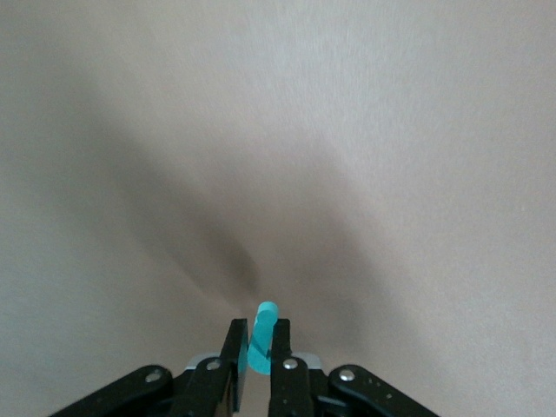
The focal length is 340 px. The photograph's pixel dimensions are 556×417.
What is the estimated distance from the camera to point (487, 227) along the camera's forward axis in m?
0.17

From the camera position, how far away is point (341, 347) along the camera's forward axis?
0.19 meters

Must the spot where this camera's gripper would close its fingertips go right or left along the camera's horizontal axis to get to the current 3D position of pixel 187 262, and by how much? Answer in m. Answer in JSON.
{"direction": "left", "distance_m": 0.041}

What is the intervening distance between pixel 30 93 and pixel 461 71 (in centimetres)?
21.4

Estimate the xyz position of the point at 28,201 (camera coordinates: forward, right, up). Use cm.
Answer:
(18.3, -13.8, 0.6)

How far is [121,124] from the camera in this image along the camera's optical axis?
0.17 m

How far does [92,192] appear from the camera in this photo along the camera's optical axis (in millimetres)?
179

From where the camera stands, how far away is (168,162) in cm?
17.4

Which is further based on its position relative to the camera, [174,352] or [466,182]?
[174,352]

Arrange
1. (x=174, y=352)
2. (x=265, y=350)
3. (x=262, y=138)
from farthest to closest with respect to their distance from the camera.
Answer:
(x=174, y=352) > (x=262, y=138) > (x=265, y=350)

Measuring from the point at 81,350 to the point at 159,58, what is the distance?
17.2 centimetres

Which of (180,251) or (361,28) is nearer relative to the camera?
(361,28)

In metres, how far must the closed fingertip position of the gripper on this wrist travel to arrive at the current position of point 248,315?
0.03

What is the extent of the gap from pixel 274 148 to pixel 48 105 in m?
0.12

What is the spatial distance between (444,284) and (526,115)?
3.57 inches

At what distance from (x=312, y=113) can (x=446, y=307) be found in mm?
124

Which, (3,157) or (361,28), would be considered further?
(3,157)

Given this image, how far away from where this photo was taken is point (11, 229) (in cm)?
18.6

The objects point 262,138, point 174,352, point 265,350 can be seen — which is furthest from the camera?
point 174,352

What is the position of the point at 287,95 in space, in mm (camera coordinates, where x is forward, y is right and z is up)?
(163, 3, 57)

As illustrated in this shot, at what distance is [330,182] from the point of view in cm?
17.0

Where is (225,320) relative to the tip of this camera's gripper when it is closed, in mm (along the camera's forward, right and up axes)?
(24, -21, 2)

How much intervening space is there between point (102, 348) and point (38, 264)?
61mm

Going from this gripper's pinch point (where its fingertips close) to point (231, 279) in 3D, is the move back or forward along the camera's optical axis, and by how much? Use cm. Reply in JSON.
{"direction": "forward", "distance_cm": 2.0}

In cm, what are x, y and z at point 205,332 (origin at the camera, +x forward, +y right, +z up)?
(19.1, -4.3, -6.8)

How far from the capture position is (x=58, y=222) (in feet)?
0.60

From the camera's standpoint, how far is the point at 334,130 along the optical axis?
0.542 ft
